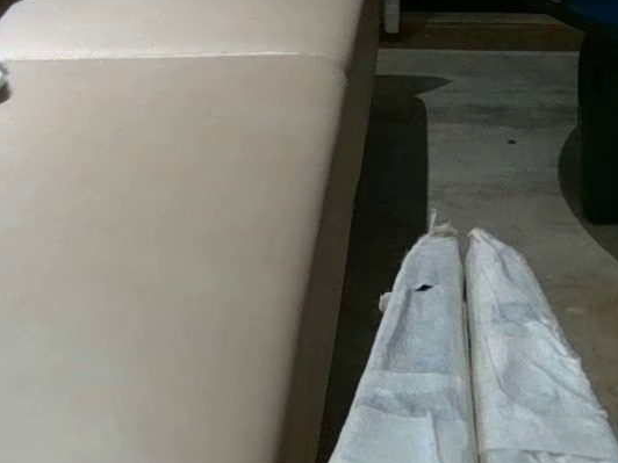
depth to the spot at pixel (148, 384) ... 0.47 m.
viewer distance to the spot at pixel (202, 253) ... 0.58 m.
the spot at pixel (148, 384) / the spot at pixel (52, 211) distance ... 0.22 m.
